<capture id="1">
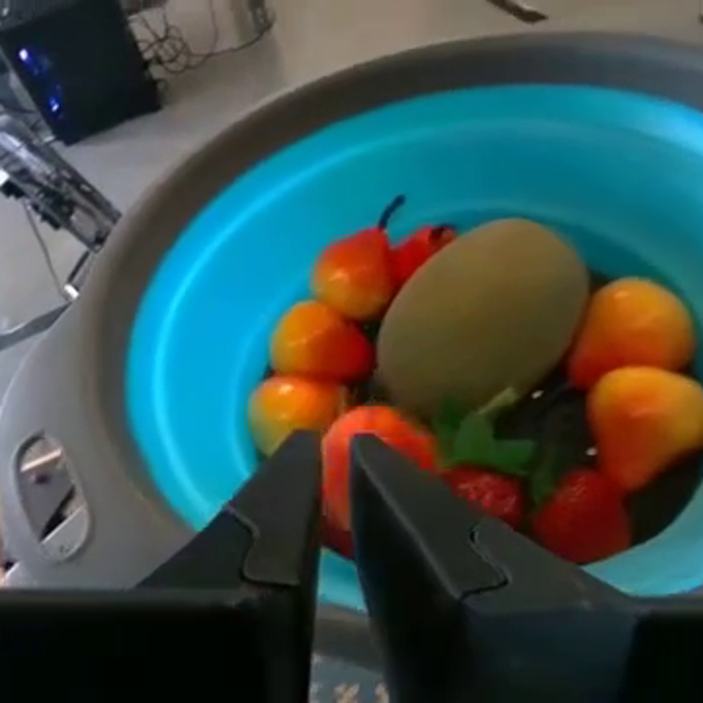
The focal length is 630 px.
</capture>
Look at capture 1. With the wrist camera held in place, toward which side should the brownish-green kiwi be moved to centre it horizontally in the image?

left

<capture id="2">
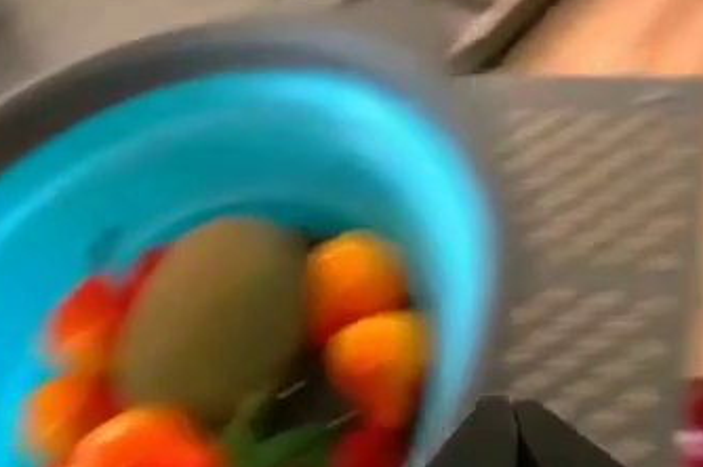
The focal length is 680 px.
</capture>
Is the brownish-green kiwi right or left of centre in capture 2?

left

